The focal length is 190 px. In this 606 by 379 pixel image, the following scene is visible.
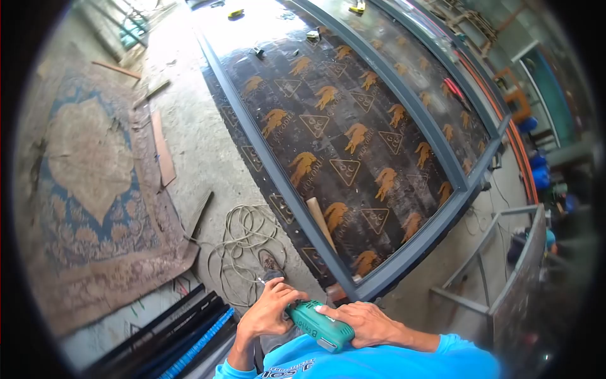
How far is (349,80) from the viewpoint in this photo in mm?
601

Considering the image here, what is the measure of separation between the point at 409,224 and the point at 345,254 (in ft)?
0.742

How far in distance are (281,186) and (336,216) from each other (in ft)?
0.604

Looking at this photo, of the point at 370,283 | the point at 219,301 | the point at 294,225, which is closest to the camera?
the point at 370,283

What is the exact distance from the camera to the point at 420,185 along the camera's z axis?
1.858ft

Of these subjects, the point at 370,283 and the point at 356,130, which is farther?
the point at 356,130

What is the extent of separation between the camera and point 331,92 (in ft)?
1.908

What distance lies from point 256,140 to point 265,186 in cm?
13.6

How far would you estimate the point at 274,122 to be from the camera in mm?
550

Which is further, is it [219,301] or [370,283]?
[219,301]

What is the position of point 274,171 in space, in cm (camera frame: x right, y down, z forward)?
(-8.0, -3.4, 43.9)

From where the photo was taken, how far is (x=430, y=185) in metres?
0.572

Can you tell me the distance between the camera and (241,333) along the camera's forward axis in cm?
26.4

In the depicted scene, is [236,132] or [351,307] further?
[236,132]

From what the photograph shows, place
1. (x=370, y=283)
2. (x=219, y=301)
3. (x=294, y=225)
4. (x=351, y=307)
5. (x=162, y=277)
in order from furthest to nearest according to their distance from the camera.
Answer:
1. (x=219, y=301)
2. (x=162, y=277)
3. (x=294, y=225)
4. (x=370, y=283)
5. (x=351, y=307)

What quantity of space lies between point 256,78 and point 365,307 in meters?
0.712

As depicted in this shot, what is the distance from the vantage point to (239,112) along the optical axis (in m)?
0.444

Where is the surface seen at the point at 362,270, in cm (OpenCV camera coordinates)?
(15.3, 24.2, 51.1)

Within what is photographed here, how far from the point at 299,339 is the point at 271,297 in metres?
0.252

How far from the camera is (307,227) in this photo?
42.2 cm

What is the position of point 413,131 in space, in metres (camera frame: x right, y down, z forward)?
(0.367, -0.194, 0.593)

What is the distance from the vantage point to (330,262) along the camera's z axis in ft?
1.349

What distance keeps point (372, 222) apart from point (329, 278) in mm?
202
